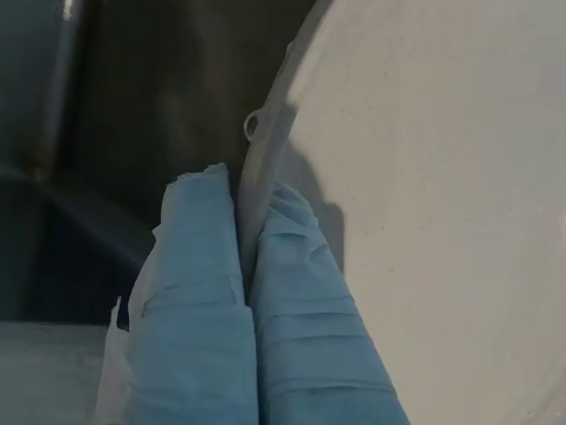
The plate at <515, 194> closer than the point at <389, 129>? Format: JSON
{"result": false}

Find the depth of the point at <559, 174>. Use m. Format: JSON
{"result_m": 0.189}

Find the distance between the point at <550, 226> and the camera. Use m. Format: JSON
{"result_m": 0.194}

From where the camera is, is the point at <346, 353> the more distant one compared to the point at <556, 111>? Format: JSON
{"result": false}

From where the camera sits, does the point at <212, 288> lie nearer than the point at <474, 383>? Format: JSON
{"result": true}

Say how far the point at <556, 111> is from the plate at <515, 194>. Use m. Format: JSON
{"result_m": 0.024}

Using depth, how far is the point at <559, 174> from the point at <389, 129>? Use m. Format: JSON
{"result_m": 0.069}

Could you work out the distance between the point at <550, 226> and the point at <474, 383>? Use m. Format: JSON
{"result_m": 0.051}

